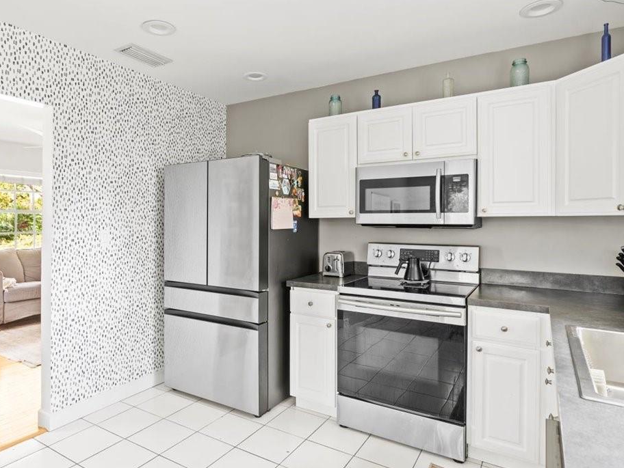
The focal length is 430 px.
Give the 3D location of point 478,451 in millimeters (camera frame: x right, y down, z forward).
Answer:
(907, 1197, 2538)

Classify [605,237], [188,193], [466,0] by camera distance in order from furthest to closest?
[188,193]
[605,237]
[466,0]

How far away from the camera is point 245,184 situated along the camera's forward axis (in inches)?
115

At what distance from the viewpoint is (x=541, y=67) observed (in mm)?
2825

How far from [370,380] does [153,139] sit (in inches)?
93.6

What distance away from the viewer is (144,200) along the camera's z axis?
3279 mm

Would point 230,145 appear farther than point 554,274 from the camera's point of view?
Yes

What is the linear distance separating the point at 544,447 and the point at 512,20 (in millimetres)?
2289

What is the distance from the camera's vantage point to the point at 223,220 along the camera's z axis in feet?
9.93

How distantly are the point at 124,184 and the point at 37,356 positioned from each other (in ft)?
7.50

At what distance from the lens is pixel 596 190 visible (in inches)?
91.9

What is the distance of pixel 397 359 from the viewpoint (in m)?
2.65

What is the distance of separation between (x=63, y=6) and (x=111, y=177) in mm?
1167

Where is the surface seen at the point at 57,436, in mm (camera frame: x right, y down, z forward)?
(-1580, 1254, 2609)

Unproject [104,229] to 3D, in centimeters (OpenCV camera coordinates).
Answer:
(-147, -3, 295)

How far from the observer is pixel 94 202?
9.42ft

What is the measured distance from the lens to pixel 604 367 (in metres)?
1.75

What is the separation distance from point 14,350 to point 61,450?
8.01ft

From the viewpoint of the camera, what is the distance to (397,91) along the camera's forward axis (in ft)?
10.7

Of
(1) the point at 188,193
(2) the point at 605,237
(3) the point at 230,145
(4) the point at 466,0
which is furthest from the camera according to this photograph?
(3) the point at 230,145

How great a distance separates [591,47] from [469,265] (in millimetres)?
1487

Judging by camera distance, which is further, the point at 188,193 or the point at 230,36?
the point at 188,193

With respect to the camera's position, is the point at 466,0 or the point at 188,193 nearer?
the point at 466,0
